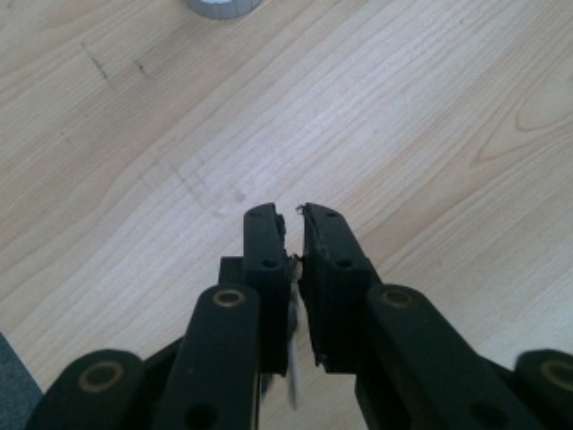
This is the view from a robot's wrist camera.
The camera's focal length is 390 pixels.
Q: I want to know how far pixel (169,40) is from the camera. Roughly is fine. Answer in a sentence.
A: I'd say 0.23 m.
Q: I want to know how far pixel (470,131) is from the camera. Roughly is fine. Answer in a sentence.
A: I'd say 0.23 m.
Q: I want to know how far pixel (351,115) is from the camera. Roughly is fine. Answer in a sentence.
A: I'd say 0.23 m.
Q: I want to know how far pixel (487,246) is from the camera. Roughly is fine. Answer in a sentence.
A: I'd say 0.22 m.
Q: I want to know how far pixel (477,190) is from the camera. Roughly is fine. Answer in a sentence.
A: I'd say 0.22 m.
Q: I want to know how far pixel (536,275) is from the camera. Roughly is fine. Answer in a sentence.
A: I'd say 0.22 m.
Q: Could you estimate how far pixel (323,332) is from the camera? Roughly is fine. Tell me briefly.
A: 0.08 m, roughly.
